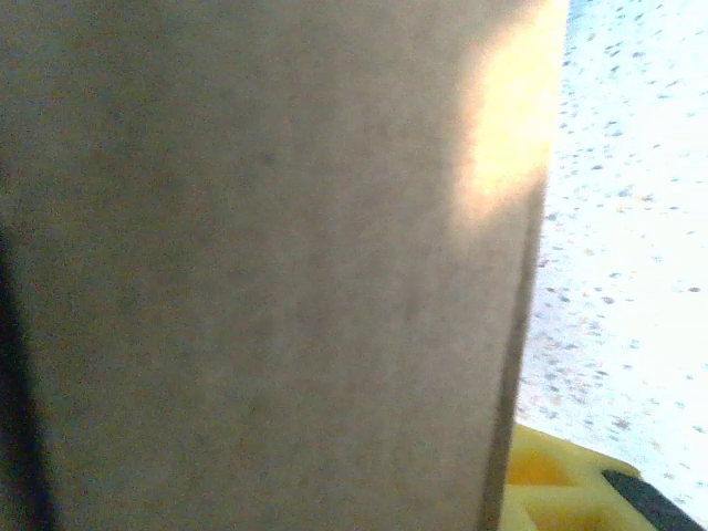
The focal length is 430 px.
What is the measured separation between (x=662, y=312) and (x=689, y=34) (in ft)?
0.349

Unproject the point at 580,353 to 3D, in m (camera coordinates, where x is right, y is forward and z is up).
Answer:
(0.090, 0.170, -0.035)

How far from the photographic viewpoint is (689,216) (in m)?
0.152

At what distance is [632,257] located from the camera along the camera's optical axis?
163mm

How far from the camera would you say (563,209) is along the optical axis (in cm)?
18.5

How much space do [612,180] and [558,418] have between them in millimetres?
99

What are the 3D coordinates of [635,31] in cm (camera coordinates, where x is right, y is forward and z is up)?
(11.7, 17.7, 9.7)

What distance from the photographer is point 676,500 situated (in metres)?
0.142

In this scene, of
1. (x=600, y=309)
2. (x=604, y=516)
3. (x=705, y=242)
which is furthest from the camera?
(x=600, y=309)

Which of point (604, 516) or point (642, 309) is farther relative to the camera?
point (642, 309)

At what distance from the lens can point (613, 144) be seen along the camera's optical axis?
0.575 ft

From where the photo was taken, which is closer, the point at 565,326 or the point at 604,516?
the point at 604,516

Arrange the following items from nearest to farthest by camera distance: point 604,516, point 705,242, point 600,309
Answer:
point 604,516 < point 705,242 < point 600,309

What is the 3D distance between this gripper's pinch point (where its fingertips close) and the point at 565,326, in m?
0.120

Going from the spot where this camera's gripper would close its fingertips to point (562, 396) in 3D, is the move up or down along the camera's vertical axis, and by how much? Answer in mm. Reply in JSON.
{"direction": "down", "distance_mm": 19}

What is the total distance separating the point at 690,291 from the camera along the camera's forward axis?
148 millimetres

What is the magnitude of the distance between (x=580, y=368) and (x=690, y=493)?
0.162 ft

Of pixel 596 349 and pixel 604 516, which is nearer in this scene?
pixel 604 516

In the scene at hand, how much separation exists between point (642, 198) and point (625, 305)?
0.042m

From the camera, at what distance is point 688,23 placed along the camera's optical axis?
16.4 centimetres

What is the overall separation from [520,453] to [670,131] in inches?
6.15

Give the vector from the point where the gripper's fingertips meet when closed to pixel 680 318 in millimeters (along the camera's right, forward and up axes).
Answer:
(113, 56, 16)

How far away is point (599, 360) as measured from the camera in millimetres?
165

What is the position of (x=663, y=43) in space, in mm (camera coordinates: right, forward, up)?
(122, 168, 87)

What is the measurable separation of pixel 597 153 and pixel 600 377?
9.2 centimetres

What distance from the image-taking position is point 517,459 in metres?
0.065

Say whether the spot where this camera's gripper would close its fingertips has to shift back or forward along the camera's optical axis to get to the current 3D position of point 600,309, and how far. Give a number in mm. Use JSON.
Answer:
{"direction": "forward", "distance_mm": 75}
